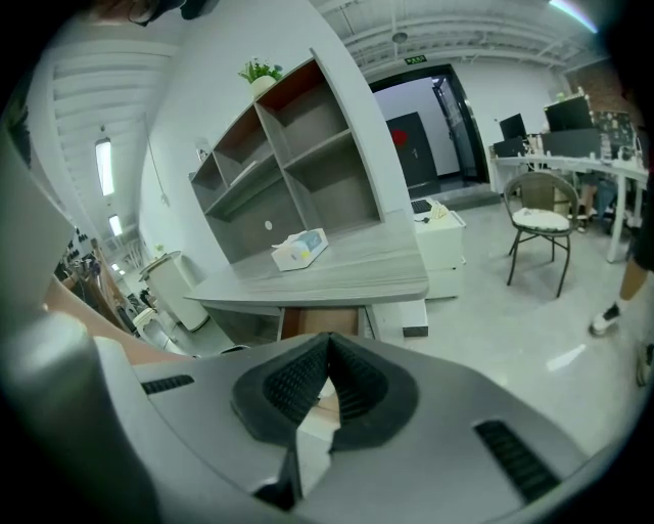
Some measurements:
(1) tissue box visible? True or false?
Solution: True.
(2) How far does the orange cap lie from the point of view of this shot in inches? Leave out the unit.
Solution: No orange cap in this image.
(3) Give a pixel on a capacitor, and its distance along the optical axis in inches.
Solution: Capacitor not visible.
